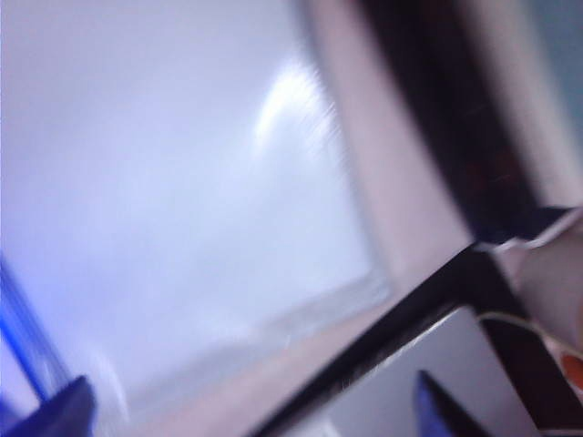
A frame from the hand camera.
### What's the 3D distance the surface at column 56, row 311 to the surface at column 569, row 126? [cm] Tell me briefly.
Around 32.9 centimeters.

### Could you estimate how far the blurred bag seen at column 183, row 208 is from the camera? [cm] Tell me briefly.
Somewhere near 27.2 centimeters.

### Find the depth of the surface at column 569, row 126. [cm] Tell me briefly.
Around 23.4 centimeters.

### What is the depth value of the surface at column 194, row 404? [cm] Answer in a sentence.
The camera is 30.2 centimeters from the surface at column 194, row 404.

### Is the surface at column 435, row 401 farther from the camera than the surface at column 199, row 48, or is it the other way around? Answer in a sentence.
The surface at column 199, row 48 is the farther one.

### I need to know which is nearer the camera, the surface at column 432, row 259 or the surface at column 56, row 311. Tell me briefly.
Looks like the surface at column 56, row 311.

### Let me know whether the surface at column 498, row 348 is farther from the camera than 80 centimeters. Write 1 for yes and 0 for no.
0

